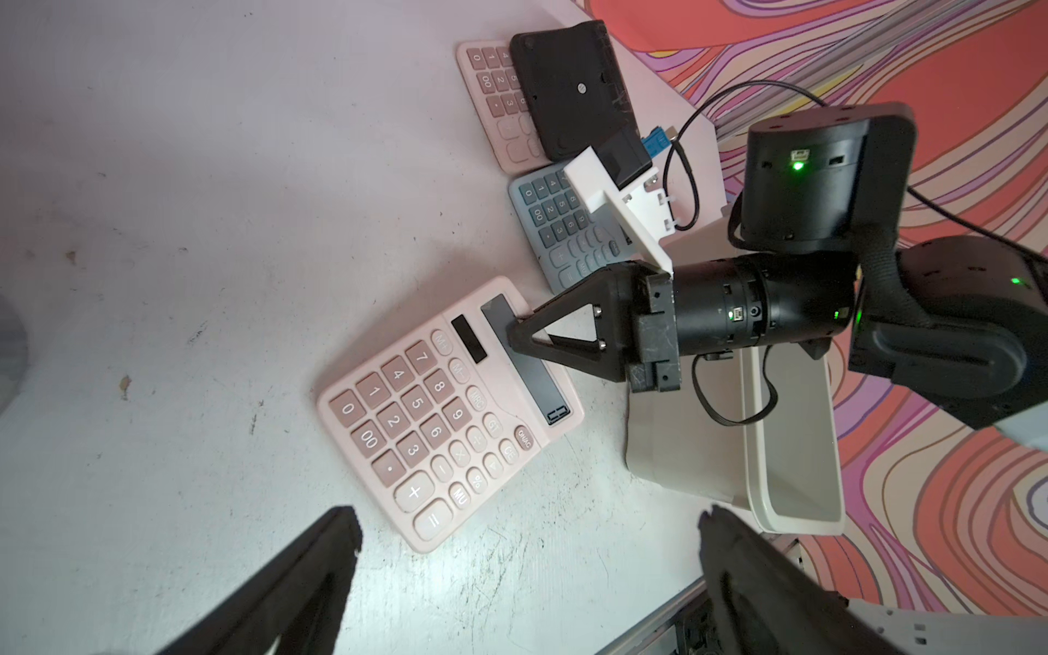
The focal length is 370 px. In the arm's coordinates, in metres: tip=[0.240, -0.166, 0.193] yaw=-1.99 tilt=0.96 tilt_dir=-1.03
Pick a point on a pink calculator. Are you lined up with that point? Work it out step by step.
Pink calculator: pixel (445, 412)
Spot straight below the gripper: (352, 473)
Offset right in the image ~ 0.050 m
Offset up in the image ~ 0.033 m
Image right, in the arm's axes = (cos(yaw), sin(yaw)) = (cos(-1.99), sin(-1.99)) = (-0.407, -0.913)
Image up, in the arm's axes = (-sin(yaw), cos(yaw)) = (0.913, -0.407)
Move = offset right * image right + offset up * image up = 0.050 * (-0.407, -0.913) + 0.033 * (0.913, -0.407) = (0.010, -0.059) m
New position = tip + move = (0.240, -0.166) + (0.010, -0.059) = (0.250, -0.225) m
Distance to move = sqrt(0.010**2 + (-0.059)**2) = 0.060 m
Lined up (within 0.02 m)? 0.060 >= 0.02, so no
